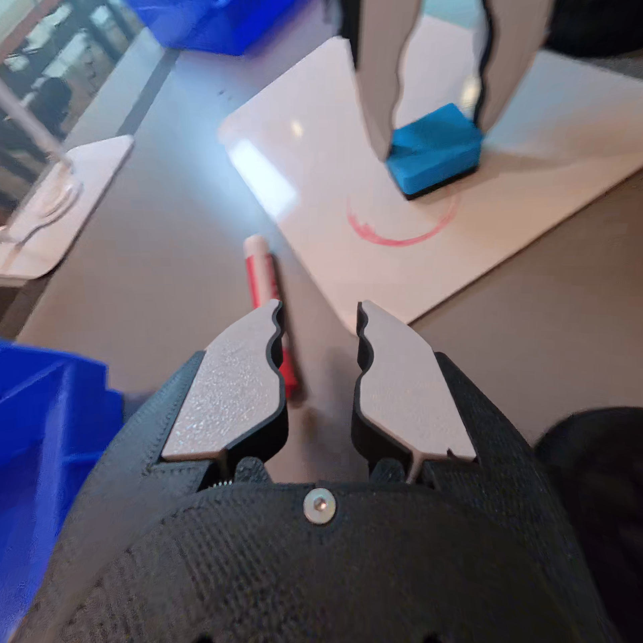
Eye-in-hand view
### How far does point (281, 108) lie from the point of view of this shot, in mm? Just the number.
283

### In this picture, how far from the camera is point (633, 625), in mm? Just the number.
84

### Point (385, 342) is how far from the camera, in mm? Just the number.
98

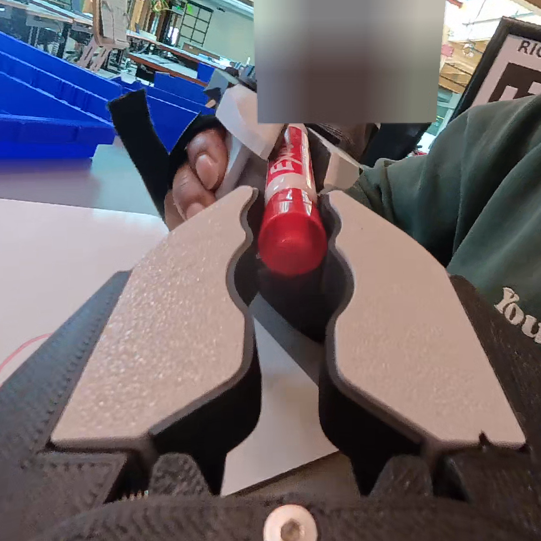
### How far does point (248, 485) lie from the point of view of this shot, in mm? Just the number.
226

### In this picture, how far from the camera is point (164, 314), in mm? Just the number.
86

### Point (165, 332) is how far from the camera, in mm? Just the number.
83

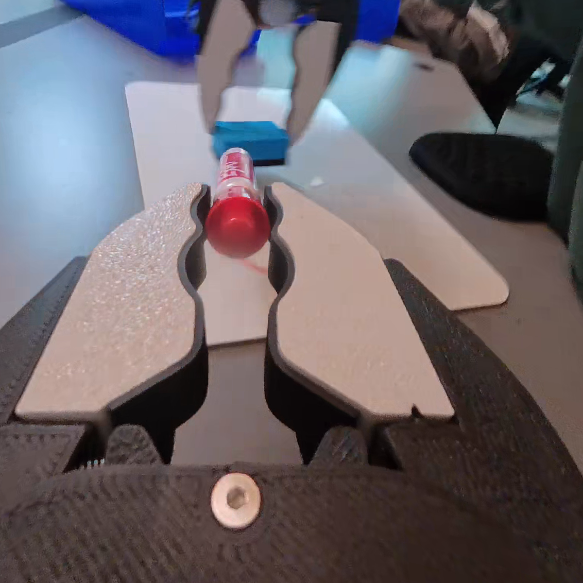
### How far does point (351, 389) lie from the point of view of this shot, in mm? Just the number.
73

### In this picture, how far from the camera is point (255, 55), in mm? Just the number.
526

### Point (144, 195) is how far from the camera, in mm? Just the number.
271

